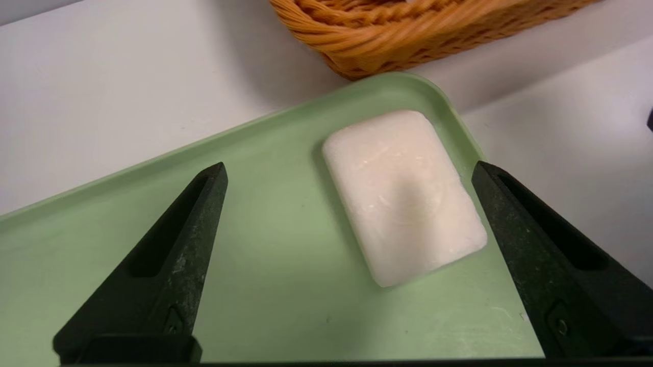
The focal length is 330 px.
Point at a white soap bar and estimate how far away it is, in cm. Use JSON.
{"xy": [403, 195], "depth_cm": 16.6}
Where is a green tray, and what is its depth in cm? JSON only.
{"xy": [265, 285], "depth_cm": 18.1}
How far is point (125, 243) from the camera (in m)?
0.191
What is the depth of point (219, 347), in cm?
17.1
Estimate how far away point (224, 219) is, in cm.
19.4
